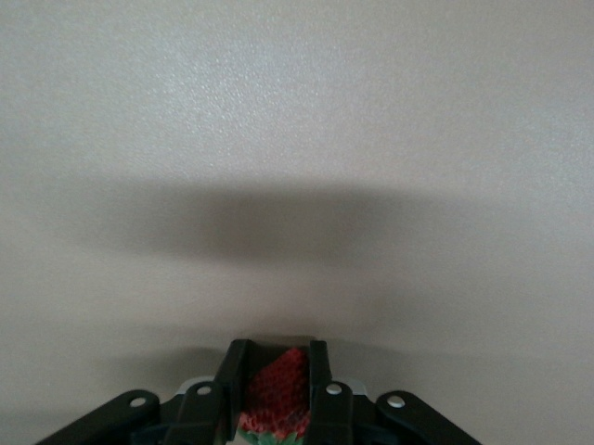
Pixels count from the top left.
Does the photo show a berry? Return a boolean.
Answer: True
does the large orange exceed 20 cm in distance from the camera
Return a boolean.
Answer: Large orange not visible.
